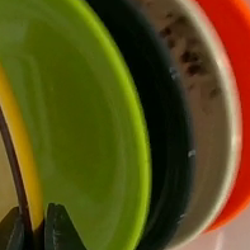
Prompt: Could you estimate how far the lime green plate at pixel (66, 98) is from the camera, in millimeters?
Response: 204 mm

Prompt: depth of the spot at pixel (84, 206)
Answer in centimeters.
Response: 21 cm

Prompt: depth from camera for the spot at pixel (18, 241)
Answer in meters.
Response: 0.11 m

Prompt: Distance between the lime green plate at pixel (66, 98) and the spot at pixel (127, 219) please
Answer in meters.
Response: 0.05 m

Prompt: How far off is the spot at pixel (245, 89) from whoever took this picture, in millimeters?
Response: 222 mm

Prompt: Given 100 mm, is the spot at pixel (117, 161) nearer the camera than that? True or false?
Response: false

